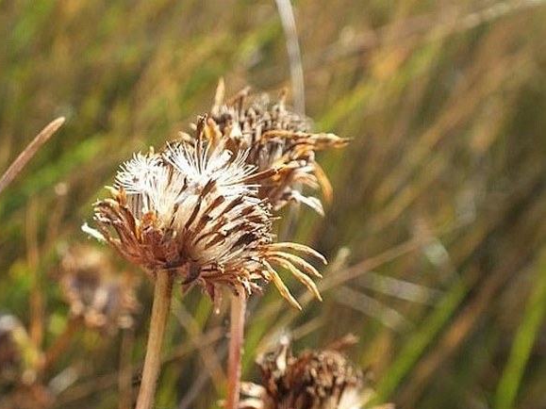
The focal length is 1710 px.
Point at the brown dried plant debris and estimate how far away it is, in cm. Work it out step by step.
Pixel: (200, 220)
Edge pixels: (113, 184), (319, 272)
Span in the image = sqrt((319 - 113)^2 + (272 - 184)^2) = 224 px
True span: about 2.5 cm
Depth = focal length * true span / span in the image = 1710 * 2.5 / 224 = 19.1 cm
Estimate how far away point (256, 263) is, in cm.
19.0
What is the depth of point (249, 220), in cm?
19.1
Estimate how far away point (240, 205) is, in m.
0.191
